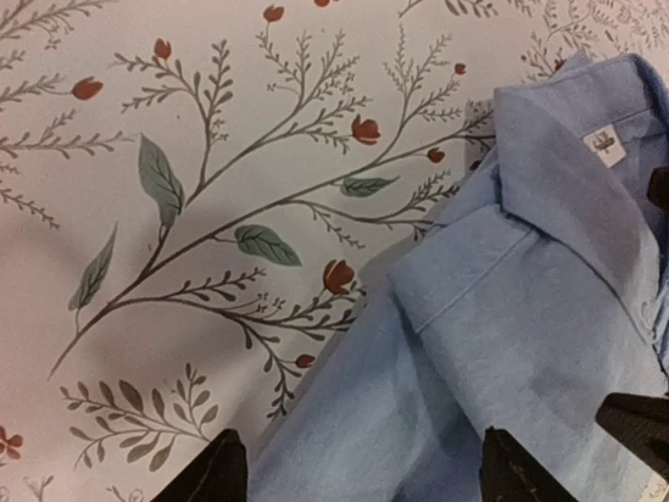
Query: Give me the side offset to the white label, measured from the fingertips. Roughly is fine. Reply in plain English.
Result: Around 0.12 metres to the right.
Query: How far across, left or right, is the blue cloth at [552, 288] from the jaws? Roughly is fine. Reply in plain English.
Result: 0.06 metres to the right, approximately.
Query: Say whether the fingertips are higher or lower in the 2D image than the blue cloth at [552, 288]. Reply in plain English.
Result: In the 2D image, the fingertips appear lower than the blue cloth at [552, 288].
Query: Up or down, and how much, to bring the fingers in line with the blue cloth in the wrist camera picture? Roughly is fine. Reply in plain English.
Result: 0.02 metres up in the wrist view.
